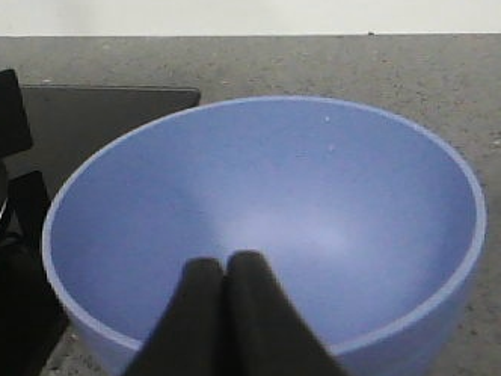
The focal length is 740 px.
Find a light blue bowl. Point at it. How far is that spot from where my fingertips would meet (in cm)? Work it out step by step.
Where the fingertips would meet: pixel (233, 310), depth ~ 11.7 cm
Light blue bowl: pixel (269, 231), depth ~ 31.4 cm
Forward = object depth - fingertip depth = 31.4 - 11.7 = 19.7 cm
Right of the fingertips ~ 1.6 cm
Down from the fingertips ~ 2.0 cm
Total distance = sqrt(forward**2 + right**2 + down**2) = sqrt(19.7**2 + 1.6**2 + 2.0**2) = 19.9 cm
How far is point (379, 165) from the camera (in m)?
0.30
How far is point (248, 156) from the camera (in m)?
0.31
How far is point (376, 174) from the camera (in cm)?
29.9
